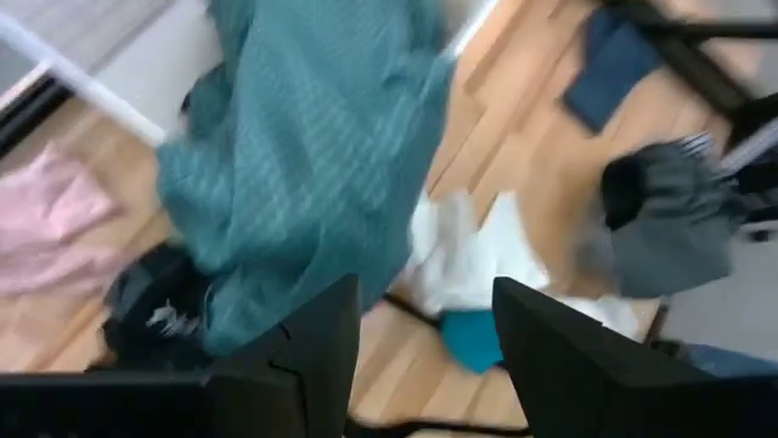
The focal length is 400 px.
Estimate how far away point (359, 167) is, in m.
0.22
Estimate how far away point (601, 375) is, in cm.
6.0
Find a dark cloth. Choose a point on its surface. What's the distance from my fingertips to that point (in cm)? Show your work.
Where the fingertips would meet: pixel (428, 291), depth ≈ 11.0 cm
Dark cloth: pixel (674, 208), depth ≈ 47.5 cm
Forward = object depth - fingertip depth = 47.5 - 11.0 = 36.5 cm
Right of the fingertips ≈ 33.3 cm
Down from the fingertips ≈ -3.6 cm
Distance = √(forward² + right² + down²) = √(36.5² + 33.3² + (-3.6)²) = 49.5 cm
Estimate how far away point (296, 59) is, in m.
0.26
